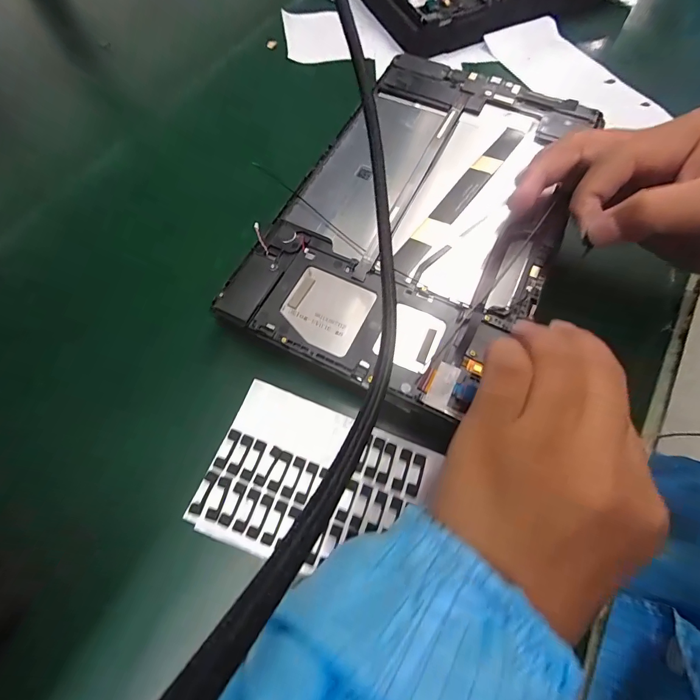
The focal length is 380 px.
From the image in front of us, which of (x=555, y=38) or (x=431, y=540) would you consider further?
(x=555, y=38)

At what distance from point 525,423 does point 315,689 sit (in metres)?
0.091

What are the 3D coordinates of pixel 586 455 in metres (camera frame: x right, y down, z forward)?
(0.070, 0.031, 0.113)

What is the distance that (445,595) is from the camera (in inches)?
4.10

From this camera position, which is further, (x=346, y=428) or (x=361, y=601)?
(x=346, y=428)

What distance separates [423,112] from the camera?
10.12 inches

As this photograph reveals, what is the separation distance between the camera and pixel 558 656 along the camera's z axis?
0.106 meters

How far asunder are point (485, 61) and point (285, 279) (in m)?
0.276

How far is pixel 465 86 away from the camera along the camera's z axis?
0.862 feet

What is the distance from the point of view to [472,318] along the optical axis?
191 mm

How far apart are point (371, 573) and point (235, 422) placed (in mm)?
101

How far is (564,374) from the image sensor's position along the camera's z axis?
121 mm

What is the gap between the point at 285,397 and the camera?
7.76 inches

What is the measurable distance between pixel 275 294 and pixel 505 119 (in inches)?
7.83

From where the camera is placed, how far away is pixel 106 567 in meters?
0.255

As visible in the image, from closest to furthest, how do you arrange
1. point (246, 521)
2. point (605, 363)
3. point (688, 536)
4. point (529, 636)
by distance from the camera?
1. point (529, 636)
2. point (605, 363)
3. point (246, 521)
4. point (688, 536)

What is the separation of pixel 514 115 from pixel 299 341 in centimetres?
21.2

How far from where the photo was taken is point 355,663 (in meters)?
0.097

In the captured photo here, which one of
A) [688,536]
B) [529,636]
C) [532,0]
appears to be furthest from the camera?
[532,0]

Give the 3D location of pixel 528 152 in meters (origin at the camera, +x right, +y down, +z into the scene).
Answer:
(0.112, -0.124, 0.241)

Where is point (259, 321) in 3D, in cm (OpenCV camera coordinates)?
(-4.6, -1.4, 19.2)

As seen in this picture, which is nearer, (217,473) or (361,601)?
(361,601)

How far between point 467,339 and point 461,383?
0.023m
